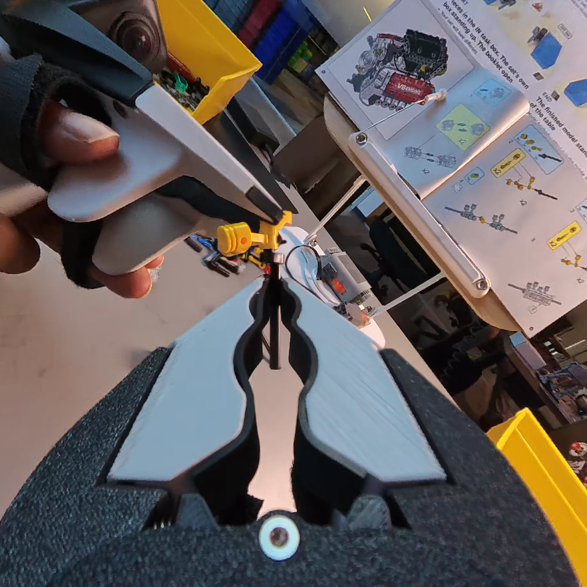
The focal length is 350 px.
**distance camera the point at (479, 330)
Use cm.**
184.8

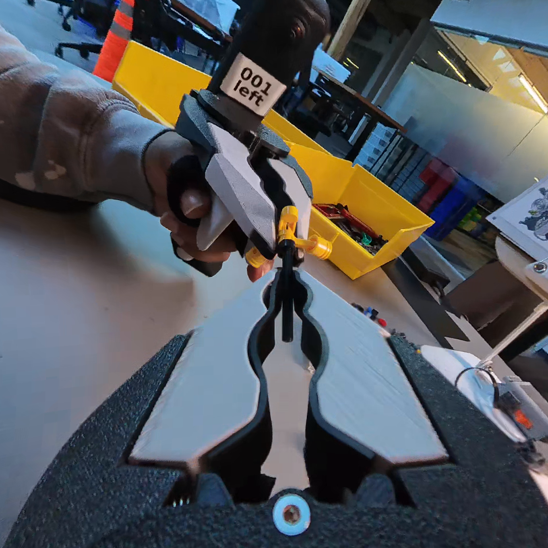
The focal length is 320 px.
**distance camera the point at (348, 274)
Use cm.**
48.7

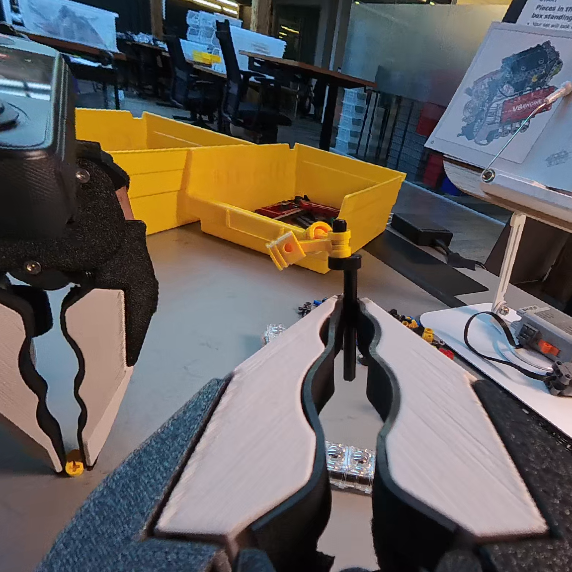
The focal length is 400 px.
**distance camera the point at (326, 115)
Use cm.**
357.2

